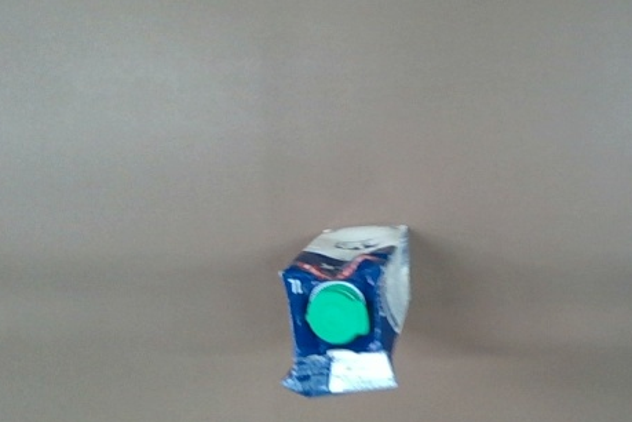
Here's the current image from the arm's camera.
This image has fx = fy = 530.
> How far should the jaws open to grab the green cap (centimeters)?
3.5
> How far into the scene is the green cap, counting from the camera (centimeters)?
29.9
